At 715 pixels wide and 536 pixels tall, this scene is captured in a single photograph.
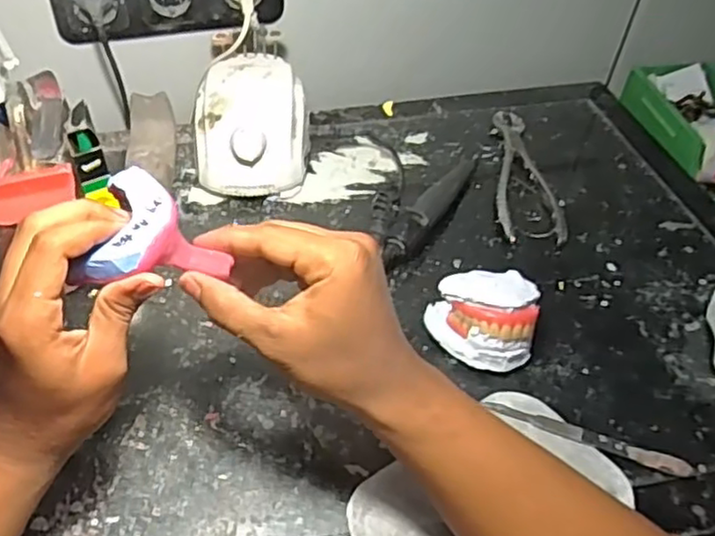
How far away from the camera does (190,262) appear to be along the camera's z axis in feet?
1.246

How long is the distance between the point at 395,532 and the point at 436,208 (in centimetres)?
27.6

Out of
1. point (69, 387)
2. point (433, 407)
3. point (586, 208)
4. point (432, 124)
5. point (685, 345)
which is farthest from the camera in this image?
point (432, 124)

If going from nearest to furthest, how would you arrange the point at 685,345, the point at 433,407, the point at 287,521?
the point at 433,407, the point at 287,521, the point at 685,345

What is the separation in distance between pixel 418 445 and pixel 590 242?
31.5cm

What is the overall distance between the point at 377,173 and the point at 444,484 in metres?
0.356

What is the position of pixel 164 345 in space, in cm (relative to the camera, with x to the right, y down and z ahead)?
(-14.7, 5.9, 50.8)

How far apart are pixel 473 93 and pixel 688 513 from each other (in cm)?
47.7

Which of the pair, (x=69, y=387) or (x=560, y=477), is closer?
(x=69, y=387)

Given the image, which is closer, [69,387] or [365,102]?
[69,387]

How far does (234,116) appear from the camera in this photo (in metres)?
0.597

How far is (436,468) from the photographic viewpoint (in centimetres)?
37.6

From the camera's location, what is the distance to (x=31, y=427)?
1.124ft

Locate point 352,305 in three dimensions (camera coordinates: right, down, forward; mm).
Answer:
(-4, 19, 359)

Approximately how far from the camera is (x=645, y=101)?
780mm

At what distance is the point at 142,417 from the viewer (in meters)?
0.465

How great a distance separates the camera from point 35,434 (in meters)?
0.345

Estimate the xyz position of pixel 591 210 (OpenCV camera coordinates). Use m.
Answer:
(0.209, -0.053, 0.647)

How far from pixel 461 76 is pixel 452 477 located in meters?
0.516

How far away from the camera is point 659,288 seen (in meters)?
0.586

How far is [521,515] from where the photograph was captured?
1.198 feet

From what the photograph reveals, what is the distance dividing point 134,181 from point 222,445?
0.189 metres

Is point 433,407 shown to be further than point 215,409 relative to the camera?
No
